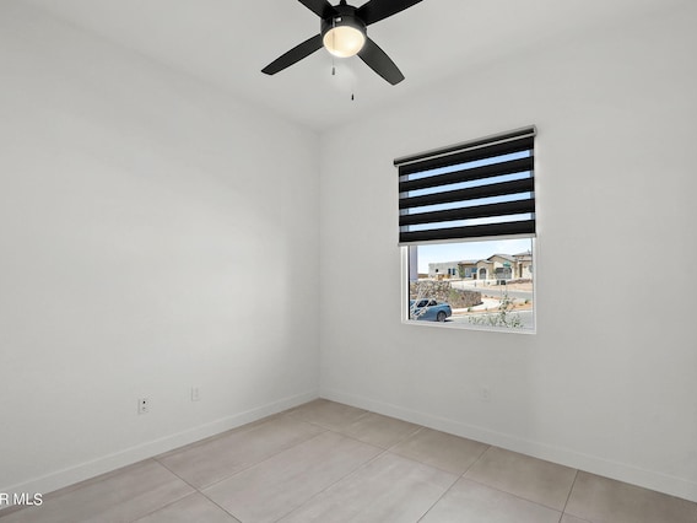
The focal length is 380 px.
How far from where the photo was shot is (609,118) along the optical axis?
8.13ft

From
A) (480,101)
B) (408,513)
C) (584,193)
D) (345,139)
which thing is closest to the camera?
(408,513)

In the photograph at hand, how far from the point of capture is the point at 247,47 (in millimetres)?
2711

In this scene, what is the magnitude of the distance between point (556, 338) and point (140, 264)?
2.99 metres

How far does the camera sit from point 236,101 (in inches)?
135

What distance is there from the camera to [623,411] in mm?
2370

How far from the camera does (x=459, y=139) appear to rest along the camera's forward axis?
10.4ft

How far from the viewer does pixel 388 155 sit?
11.9 feet

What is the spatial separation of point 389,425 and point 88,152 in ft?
10.1

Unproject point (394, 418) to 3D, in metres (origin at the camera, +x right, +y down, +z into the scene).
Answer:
(0.42, 1.43, 3.46)

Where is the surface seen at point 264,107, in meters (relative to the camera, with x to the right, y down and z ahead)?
(-0.81, -1.47, 3.64)

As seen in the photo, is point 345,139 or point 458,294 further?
point 345,139

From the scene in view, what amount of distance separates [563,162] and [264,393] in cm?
313

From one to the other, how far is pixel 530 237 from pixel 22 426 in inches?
136

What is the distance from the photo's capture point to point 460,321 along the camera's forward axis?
10.6ft

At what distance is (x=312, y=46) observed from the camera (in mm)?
2121

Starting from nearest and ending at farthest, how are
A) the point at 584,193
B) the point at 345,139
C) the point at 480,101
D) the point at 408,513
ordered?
the point at 408,513 → the point at 584,193 → the point at 480,101 → the point at 345,139

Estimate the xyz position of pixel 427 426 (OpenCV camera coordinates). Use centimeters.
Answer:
(68, 141, 325)

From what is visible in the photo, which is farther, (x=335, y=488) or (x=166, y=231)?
(x=166, y=231)

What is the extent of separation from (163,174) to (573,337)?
317 centimetres

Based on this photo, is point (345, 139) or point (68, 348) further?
point (345, 139)

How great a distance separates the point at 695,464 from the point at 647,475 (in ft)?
0.83

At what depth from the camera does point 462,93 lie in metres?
3.13
